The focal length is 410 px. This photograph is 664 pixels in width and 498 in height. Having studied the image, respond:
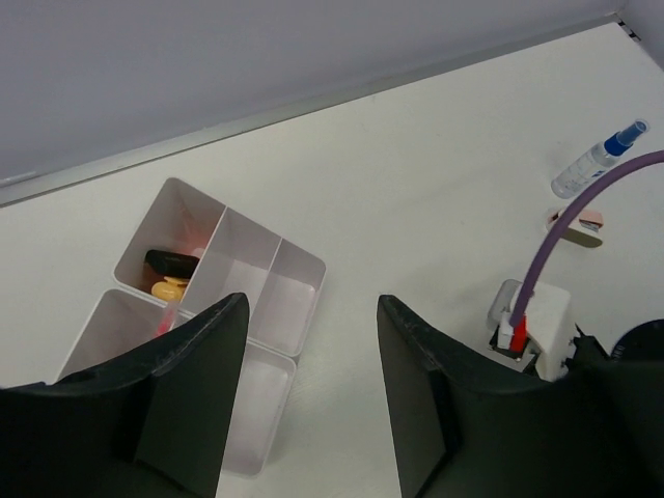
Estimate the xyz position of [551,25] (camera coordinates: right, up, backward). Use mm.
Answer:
(366, 376, -655)

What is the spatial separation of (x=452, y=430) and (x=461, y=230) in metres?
0.454

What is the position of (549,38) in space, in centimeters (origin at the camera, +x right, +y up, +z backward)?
(36.1, 35.3, -65.3)

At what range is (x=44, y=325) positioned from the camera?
0.389m

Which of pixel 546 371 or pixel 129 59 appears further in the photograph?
pixel 129 59

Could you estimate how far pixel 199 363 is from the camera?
9.7 cm

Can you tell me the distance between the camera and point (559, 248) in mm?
501

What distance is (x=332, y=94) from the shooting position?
54.8 cm

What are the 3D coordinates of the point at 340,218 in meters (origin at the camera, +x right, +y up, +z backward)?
(0.015, 0.043, -0.475)

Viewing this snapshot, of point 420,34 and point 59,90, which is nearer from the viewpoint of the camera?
point 59,90

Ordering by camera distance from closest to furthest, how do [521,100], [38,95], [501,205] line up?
[38,95], [501,205], [521,100]

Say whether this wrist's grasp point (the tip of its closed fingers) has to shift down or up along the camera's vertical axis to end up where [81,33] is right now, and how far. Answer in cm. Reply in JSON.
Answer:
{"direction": "up", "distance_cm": 20.4}

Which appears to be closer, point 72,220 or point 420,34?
point 72,220

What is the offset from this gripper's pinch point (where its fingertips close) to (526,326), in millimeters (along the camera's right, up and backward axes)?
(141, -31, -125)

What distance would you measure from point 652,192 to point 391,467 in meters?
0.515

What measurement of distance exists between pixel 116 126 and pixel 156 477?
1.517ft

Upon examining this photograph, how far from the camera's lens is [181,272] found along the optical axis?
0.324 m

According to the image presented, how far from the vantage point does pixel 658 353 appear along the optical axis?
220 millimetres

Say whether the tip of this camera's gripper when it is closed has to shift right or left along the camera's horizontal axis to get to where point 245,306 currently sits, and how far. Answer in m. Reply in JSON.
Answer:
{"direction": "left", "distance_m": 0.026}

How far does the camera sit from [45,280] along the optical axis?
1.324ft

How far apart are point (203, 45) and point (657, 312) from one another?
600 mm

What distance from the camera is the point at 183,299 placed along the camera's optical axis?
304mm

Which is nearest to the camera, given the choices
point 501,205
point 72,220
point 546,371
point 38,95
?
point 546,371

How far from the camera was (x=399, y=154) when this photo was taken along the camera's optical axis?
0.521 metres

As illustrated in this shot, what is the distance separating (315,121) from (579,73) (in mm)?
437

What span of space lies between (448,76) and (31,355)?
61.2 centimetres

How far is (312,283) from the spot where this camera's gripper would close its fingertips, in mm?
281
